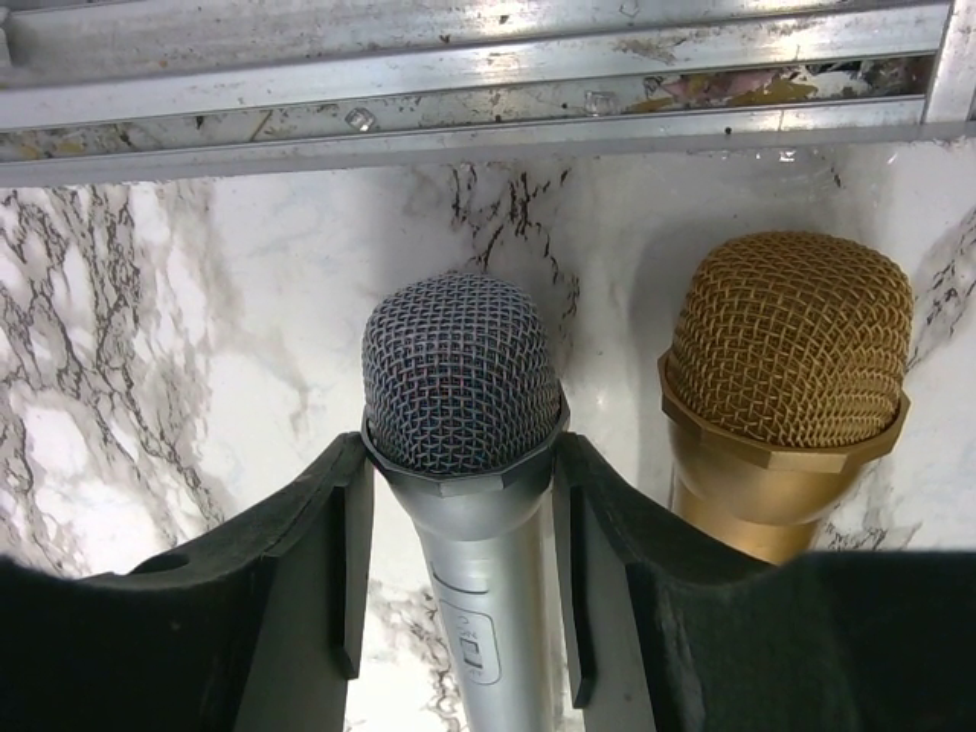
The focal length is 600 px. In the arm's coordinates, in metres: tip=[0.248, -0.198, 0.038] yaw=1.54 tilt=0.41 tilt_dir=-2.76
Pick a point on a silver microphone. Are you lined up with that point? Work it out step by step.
Silver microphone: at (458, 359)
Spot straight below the gripper: (467, 448)
Gap right in the picture ~ 0.002 m
Gap up in the picture ~ 0.033 m
Picture right, in the arm's axes = (cos(yaw), sin(yaw)) = (cos(1.54), sin(1.54)) = (0.031, 1.000)
Picture up, in the arm's axes = (-sin(yaw), cos(yaw)) = (-1.000, 0.031)
Move = gap right * picture right + gap up * picture up = 0.002 * (0.031, 1.000) + 0.033 * (-1.000, 0.031) = (-0.033, 0.003) m
Target = tip + move = (0.248, -0.198) + (-0.033, 0.003) = (0.215, -0.195) m
Length of the move = sqrt((-0.033)**2 + 0.003**2) = 0.033 m
Lined up (within 0.02 m)? 0.033 >= 0.02, so no
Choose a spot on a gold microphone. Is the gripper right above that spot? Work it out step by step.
Gold microphone: at (786, 359)
Spot straight below the gripper: (467, 448)
Gap right in the picture ~ 0.063 m
Gap up in the picture ~ 0.037 m
Picture right, in the arm's axes = (cos(yaw), sin(yaw)) = (cos(1.54), sin(1.54)) = (0.031, 1.000)
Picture up, in the arm's axes = (-sin(yaw), cos(yaw)) = (-1.000, 0.031)
Move = gap right * picture right + gap up * picture up = 0.063 * (0.031, 1.000) + 0.037 * (-1.000, 0.031) = (-0.035, 0.064) m
Target = tip + move = (0.248, -0.198) + (-0.035, 0.064) = (0.213, -0.134) m
Length of the move = sqrt((-0.035)**2 + 0.064**2) = 0.073 m
Lined up (within 0.02 m)? 0.073 >= 0.02, so no
